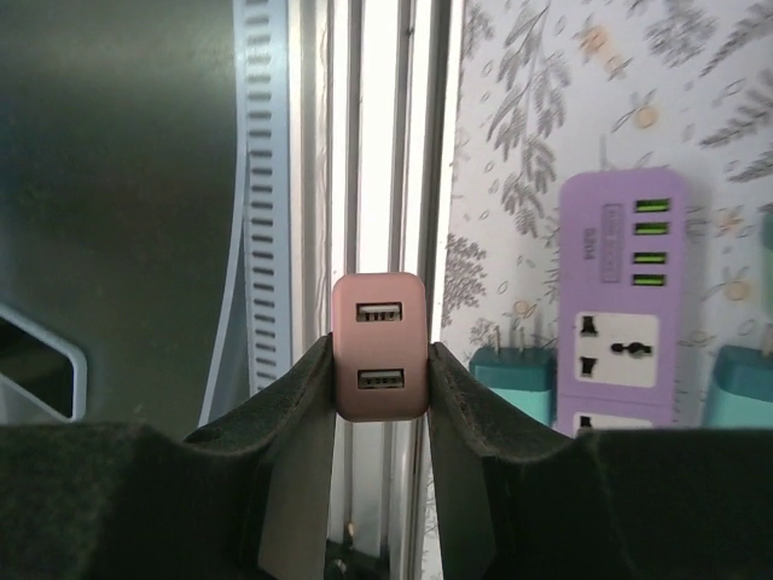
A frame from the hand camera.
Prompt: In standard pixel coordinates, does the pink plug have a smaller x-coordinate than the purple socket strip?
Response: yes

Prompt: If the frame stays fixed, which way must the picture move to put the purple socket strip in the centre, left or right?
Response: left

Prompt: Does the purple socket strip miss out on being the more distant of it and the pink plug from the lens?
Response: no

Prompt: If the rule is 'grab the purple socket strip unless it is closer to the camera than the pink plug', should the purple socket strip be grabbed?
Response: yes

